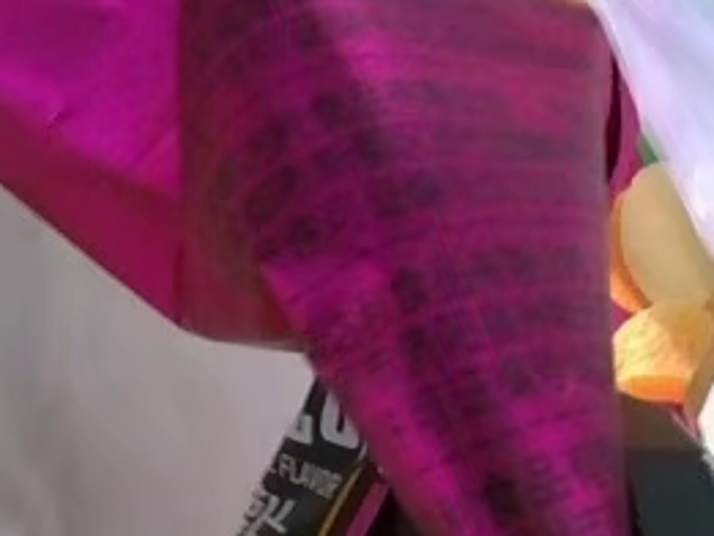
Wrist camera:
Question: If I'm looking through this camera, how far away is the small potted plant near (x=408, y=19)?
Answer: I don't see any small potted plant in this image.

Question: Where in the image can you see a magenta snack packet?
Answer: (x=406, y=140)

